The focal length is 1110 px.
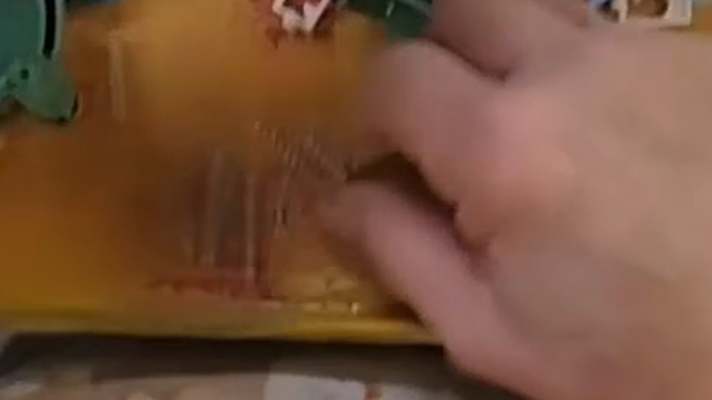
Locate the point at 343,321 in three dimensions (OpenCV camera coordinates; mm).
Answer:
(-3, 33, 302)

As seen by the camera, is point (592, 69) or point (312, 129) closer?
point (592, 69)

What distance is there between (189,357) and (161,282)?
0.028 metres

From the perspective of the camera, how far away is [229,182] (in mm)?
297

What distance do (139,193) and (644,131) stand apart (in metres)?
0.140

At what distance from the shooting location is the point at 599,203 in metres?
0.216

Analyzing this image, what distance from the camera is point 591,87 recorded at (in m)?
0.215

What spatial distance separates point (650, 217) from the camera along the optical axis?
0.719 ft

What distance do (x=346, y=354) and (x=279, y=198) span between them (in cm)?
5.1

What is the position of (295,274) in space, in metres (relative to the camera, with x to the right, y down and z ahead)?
(-0.016, 0.020, 0.300)

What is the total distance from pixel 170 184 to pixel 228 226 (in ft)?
0.062

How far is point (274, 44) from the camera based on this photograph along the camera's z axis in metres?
0.302

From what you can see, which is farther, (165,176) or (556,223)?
(165,176)

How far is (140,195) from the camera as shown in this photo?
0.982 feet

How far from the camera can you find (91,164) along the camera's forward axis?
30.1 cm

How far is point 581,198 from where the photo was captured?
8.48 inches

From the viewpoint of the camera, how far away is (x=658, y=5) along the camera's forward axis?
302 mm

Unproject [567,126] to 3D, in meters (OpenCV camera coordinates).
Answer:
(0.041, -0.014, 0.212)

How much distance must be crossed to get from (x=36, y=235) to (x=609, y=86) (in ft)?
0.543

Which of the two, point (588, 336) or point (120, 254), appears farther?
point (120, 254)
